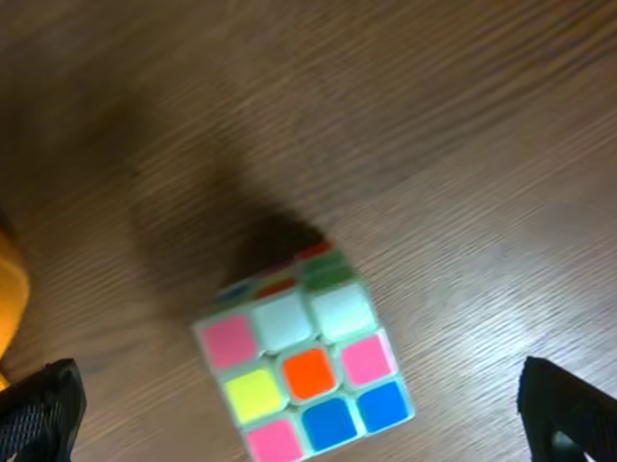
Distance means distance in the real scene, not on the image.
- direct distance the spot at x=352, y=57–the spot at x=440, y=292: 11.2 cm
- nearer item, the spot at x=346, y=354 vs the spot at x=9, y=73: the spot at x=346, y=354
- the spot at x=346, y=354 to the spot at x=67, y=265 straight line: 12.9 cm
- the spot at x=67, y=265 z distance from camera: 18.2 cm
